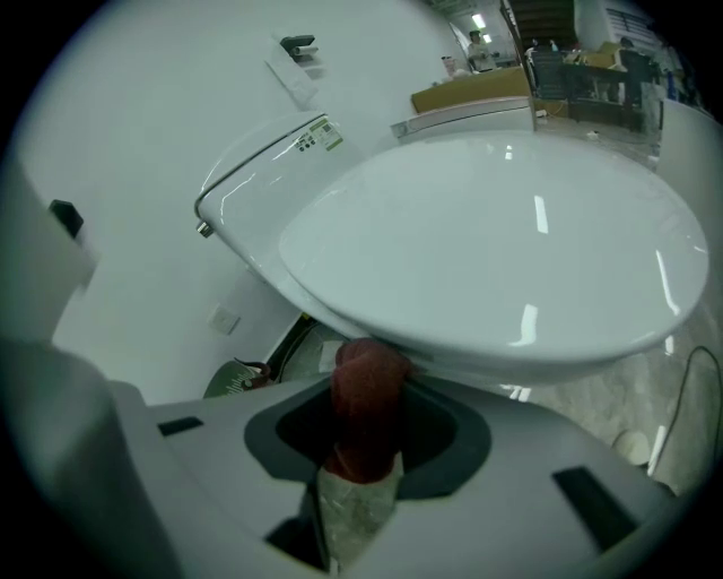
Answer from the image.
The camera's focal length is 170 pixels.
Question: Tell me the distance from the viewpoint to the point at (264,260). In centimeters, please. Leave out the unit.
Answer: 28.5

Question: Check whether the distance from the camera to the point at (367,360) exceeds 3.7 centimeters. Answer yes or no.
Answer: Yes

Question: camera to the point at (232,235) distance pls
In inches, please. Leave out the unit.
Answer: 9.8

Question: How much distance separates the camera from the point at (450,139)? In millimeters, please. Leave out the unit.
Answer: 193

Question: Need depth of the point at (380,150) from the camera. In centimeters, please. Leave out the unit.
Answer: 81.9

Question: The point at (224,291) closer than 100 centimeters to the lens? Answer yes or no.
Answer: Yes

